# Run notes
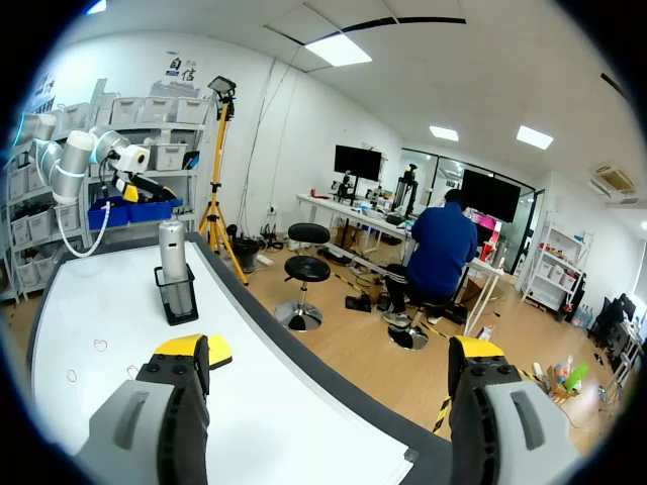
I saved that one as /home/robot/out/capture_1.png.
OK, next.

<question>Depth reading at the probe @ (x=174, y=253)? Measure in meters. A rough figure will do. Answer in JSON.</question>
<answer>{"result_m": 0.3}</answer>
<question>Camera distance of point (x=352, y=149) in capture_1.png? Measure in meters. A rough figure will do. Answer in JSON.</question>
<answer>{"result_m": 2.3}</answer>
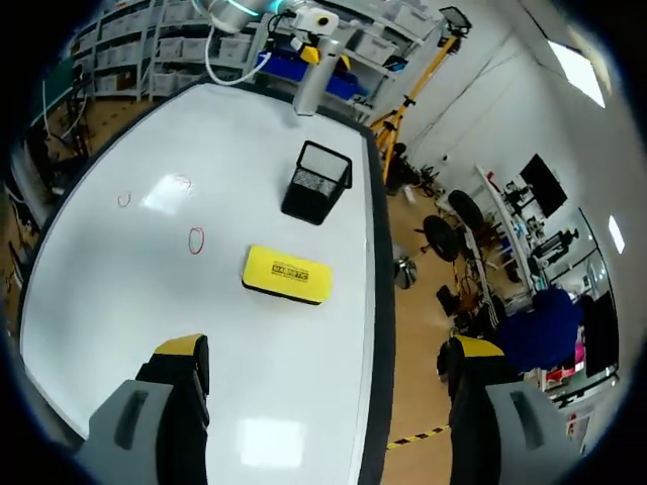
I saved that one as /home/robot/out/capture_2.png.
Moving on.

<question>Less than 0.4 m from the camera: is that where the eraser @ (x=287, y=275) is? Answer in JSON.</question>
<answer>{"result": true}</answer>
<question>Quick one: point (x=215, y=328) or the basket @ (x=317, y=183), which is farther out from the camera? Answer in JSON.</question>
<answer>{"result": "basket @ (x=317, y=183)"}</answer>
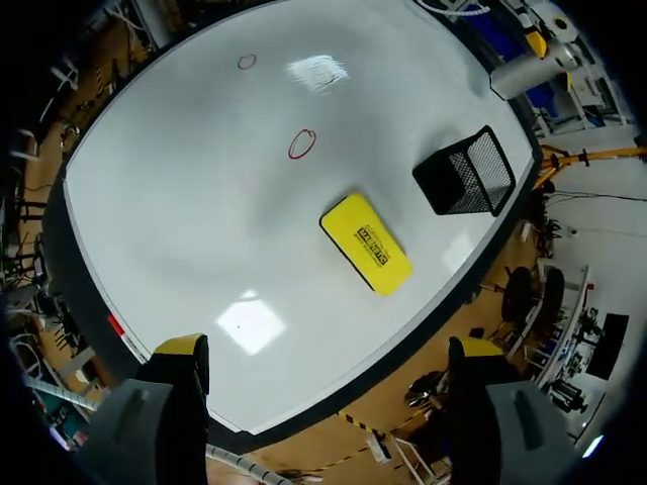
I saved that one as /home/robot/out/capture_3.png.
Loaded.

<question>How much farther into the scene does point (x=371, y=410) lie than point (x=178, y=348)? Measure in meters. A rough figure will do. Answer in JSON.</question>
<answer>{"result_m": 1.1}</answer>
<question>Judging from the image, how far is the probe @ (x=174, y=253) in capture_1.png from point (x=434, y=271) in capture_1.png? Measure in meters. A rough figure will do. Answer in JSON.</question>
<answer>{"result_m": 1.4}</answer>
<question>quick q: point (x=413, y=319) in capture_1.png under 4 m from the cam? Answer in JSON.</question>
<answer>{"result": true}</answer>
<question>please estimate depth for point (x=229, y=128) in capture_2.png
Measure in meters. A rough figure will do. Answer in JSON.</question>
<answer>{"result_m": 0.4}</answer>
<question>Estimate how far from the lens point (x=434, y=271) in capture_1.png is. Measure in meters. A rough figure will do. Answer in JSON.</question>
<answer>{"result_m": 1.3}</answer>
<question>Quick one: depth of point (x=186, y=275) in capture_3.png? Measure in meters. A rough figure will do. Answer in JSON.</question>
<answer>{"result_m": 0.2}</answer>
